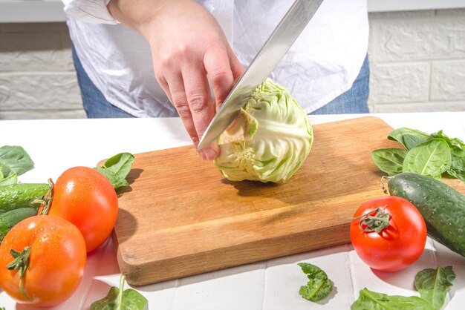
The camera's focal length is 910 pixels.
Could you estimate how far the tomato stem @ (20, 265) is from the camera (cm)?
88.7 centimeters

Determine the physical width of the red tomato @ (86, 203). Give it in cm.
7.5 centimeters

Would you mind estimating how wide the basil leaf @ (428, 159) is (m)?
0.044 meters

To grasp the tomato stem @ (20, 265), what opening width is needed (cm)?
2.1 centimeters

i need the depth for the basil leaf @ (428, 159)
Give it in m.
1.087 meters

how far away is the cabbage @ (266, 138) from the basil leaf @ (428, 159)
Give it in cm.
19.6 centimeters

